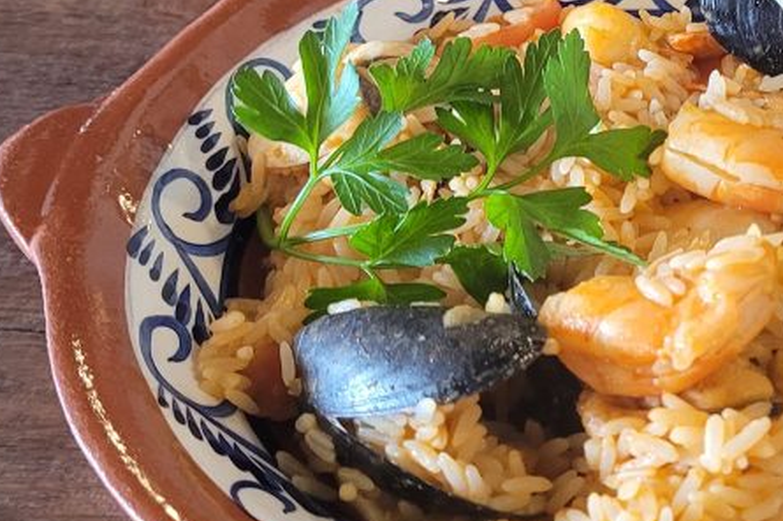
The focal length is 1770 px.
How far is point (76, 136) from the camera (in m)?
0.418
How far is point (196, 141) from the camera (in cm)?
43.3
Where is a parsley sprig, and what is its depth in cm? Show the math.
Pixel: (449, 148)
Edge pixels: (241, 125), (648, 159)
Size in the image = √((648 - 241)² + (159 - 125)²) = 408 px
Actual size ≈ 9.6 cm
Distance = focal length × actual size / size in the image = 1770 × 9.6 / 408 = 41.6 cm
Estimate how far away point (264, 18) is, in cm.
46.2
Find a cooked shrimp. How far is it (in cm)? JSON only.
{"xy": [669, 317], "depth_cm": 36.6}
